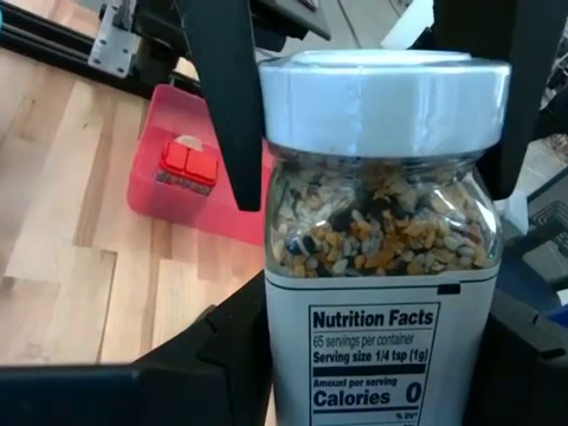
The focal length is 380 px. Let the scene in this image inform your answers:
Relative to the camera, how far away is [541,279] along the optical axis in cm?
162.1

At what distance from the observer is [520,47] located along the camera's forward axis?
0.065 metres

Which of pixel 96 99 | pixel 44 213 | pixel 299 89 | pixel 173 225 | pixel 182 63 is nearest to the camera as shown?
pixel 299 89

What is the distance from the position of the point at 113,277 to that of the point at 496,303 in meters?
0.403

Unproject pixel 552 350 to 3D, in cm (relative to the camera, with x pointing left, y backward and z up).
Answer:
(-4.3, -5.7, -2.2)

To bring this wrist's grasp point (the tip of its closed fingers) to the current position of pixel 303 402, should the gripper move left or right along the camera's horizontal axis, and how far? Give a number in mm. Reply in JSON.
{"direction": "left", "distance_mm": 17}

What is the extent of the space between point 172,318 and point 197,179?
154 millimetres

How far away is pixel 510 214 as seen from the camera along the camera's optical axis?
4.276 feet

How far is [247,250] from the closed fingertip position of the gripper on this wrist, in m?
0.420

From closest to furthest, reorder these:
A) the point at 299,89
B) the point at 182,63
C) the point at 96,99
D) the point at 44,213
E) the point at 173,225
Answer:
1. the point at 299,89
2. the point at 44,213
3. the point at 173,225
4. the point at 96,99
5. the point at 182,63

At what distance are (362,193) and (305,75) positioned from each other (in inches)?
0.79

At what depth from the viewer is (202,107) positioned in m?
0.558

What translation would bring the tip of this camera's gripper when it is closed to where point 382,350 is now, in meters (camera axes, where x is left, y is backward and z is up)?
(0.003, 0.040, -0.005)

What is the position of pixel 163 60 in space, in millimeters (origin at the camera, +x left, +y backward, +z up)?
(171, -570, 219)

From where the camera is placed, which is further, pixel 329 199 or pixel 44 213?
pixel 44 213

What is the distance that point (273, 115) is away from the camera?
2.42 inches

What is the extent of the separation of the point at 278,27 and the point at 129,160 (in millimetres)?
697

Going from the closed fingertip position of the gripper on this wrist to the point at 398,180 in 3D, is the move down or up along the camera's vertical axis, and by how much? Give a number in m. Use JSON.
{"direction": "up", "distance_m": 0.025}

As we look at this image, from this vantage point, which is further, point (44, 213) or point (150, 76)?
point (150, 76)

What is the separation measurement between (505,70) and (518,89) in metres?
0.012

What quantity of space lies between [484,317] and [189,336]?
0.055 meters

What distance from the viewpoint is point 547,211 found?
151.9 cm

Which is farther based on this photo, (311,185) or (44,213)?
(44,213)

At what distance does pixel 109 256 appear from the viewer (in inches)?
16.69

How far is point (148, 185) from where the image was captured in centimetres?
44.0

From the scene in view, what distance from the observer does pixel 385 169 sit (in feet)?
0.192

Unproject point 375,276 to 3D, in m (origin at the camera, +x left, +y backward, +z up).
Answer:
(-0.015, -0.063, -0.011)
